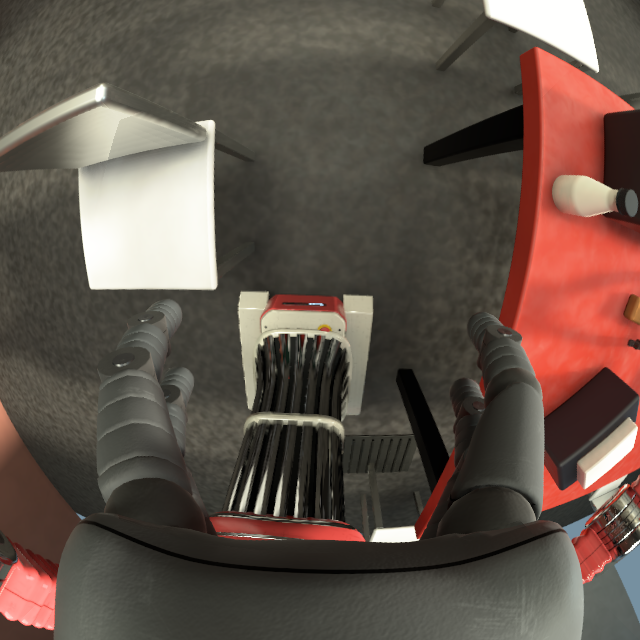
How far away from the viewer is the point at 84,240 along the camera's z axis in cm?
60.9

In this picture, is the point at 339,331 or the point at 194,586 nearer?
the point at 194,586

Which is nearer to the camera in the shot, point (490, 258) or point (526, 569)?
point (526, 569)

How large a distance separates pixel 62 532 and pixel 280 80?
4.819 meters

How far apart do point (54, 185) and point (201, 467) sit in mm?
1814

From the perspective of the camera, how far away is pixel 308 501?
1.648 ft

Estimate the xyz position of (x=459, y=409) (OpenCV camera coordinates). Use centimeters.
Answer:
(6.5, 4.2, 12.4)

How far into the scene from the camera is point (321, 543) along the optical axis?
33 mm

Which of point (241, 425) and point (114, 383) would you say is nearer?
point (114, 383)

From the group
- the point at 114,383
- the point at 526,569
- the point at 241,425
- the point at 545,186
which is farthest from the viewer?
the point at 241,425

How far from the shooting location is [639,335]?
0.381m

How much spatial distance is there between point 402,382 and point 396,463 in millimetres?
659

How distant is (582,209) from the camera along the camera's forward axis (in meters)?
0.252

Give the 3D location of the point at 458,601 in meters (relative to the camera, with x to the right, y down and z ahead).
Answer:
(0.015, 0.030, 0.019)

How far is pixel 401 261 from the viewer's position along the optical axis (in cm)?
108.5

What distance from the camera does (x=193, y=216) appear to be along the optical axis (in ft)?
1.950

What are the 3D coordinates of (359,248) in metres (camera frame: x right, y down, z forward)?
(0.146, -0.265, 1.071)

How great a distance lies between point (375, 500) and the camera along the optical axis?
4.181ft

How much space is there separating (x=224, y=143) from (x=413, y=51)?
82.5 cm

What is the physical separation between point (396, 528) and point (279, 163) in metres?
1.610

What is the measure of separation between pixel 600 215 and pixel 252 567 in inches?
22.34

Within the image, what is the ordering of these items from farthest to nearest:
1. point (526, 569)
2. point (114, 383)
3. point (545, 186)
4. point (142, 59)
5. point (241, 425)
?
point (241, 425)
point (142, 59)
point (545, 186)
point (114, 383)
point (526, 569)

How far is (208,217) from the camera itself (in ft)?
1.957
